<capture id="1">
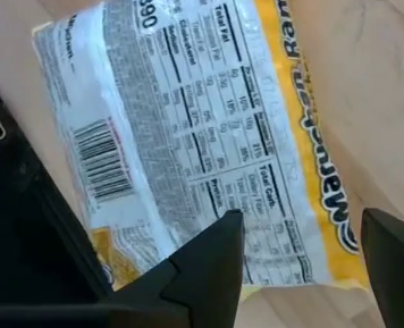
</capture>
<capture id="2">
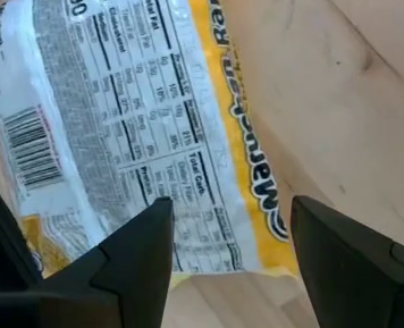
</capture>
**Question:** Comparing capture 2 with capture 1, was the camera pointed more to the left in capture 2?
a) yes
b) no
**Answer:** b)

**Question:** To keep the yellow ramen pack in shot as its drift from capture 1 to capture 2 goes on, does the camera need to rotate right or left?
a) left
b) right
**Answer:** a)

